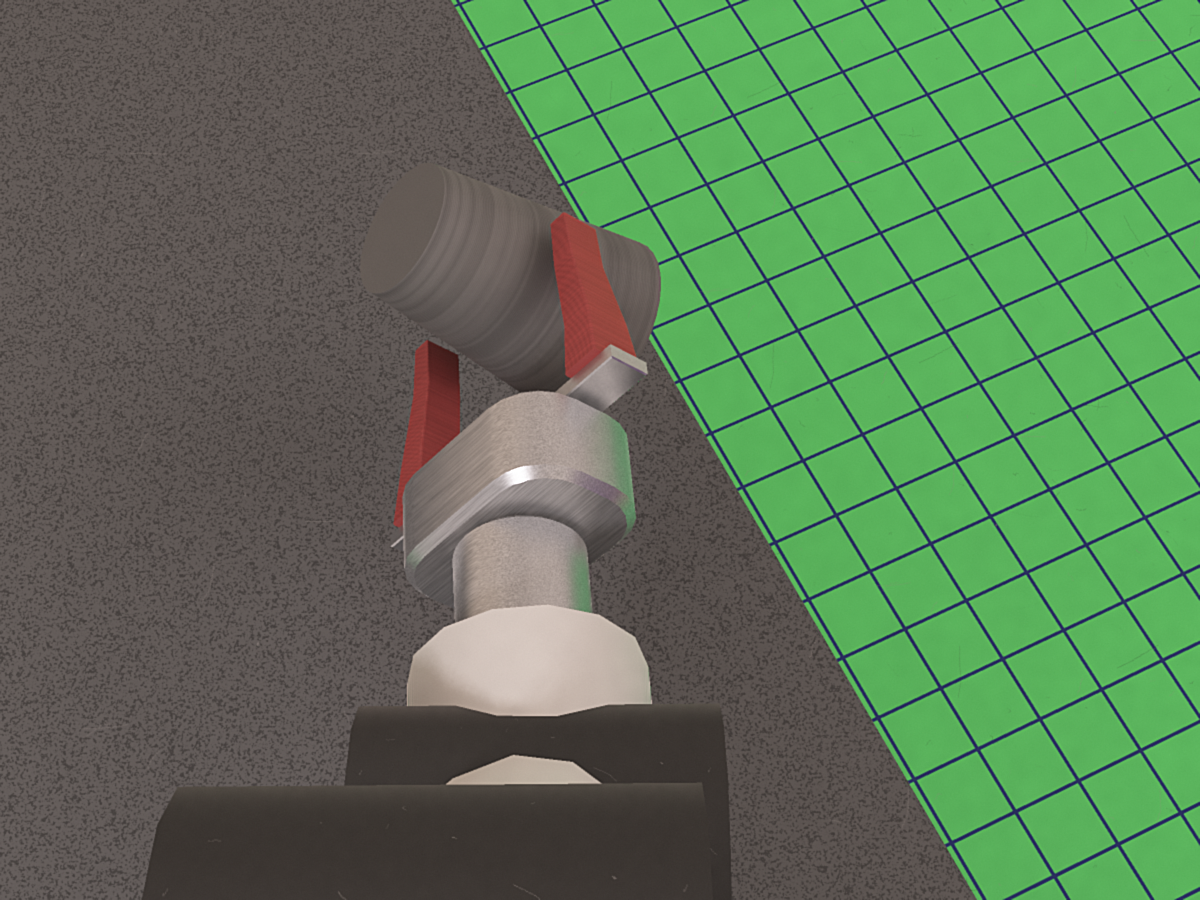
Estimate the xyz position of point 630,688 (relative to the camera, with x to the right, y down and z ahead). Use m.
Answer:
(0.009, 0.072, 0.673)

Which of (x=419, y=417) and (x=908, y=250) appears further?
(x=908, y=250)

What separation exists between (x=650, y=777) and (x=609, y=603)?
0.267m

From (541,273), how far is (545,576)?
133 millimetres

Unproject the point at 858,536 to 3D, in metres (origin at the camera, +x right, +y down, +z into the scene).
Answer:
(0.188, 0.063, 1.627)

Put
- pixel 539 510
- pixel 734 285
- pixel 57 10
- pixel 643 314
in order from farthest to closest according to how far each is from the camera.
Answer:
pixel 734 285
pixel 57 10
pixel 643 314
pixel 539 510

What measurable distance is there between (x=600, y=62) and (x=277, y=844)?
1.461 meters

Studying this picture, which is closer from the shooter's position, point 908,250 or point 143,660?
point 143,660

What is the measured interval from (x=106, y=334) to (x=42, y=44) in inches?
6.35

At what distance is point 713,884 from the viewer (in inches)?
23.96

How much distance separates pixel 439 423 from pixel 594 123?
1031 mm

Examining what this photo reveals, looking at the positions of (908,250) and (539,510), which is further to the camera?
(908,250)

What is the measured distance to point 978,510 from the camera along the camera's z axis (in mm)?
1637

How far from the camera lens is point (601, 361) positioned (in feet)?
2.371

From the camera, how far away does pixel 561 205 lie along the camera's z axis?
0.977 m

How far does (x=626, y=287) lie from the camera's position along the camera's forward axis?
0.803 meters

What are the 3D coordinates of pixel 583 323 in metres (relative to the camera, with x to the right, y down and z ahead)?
(-0.005, -0.042, 0.737)

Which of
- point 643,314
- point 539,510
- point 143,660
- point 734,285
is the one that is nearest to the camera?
point 539,510

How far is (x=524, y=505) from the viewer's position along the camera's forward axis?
71.5 cm

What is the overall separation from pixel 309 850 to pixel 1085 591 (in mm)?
1247

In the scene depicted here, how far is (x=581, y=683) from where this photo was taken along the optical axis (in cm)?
65.9

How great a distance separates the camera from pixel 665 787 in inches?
17.75

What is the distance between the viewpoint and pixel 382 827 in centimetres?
43.1
